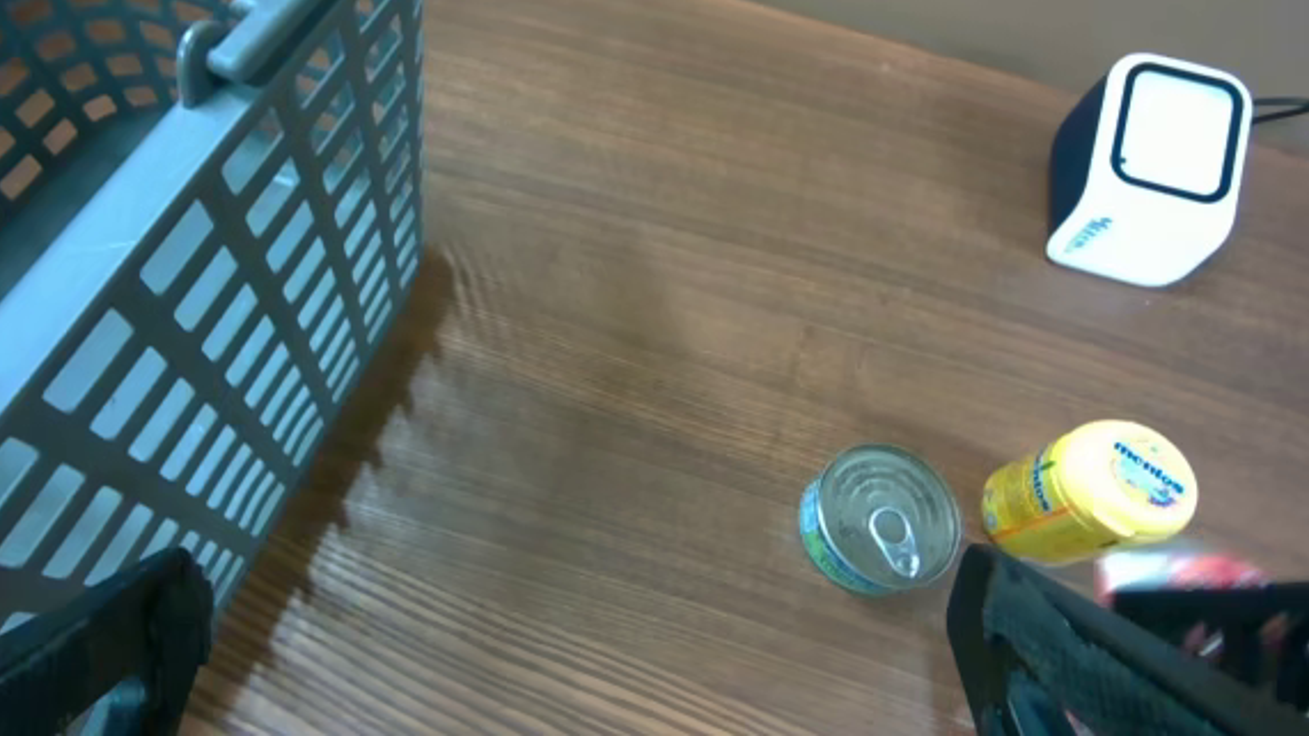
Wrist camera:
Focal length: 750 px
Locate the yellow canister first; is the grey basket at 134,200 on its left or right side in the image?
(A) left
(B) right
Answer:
A
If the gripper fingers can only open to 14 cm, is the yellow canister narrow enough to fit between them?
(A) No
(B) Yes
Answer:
B
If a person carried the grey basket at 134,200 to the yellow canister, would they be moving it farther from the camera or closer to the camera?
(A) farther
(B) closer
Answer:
A
